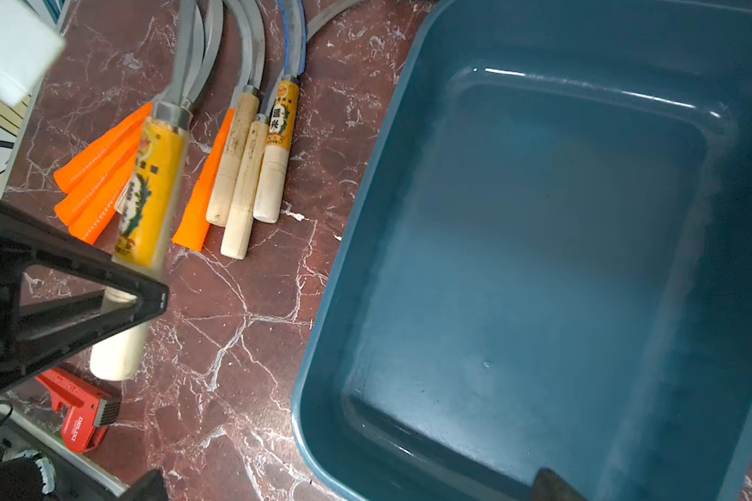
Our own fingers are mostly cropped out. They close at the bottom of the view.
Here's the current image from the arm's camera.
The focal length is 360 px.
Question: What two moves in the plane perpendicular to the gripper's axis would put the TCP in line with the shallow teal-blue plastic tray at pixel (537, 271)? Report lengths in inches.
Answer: right: 5.9 in and down: 1.4 in

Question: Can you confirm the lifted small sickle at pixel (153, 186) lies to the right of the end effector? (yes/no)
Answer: no

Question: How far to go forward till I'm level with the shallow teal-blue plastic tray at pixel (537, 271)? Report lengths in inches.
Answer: approx. 7.9 in

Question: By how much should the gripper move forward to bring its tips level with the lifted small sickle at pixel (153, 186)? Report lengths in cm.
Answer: approx. 11.5 cm

